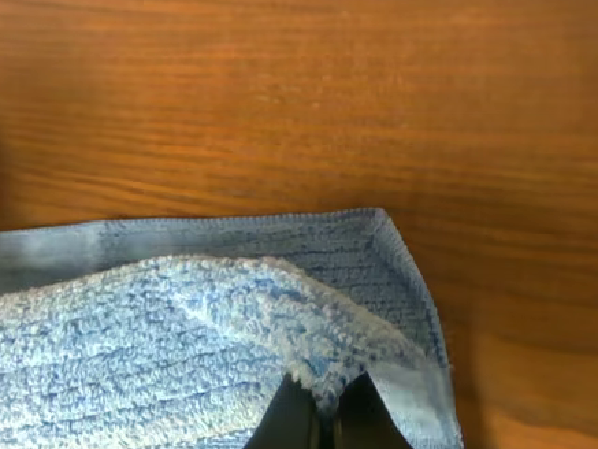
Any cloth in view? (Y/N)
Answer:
Y
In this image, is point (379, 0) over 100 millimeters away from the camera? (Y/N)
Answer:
Y
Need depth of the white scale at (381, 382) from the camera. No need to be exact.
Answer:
I don't see the white scale anywhere in the frame.
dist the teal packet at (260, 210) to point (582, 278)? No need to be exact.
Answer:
I don't see a teal packet.
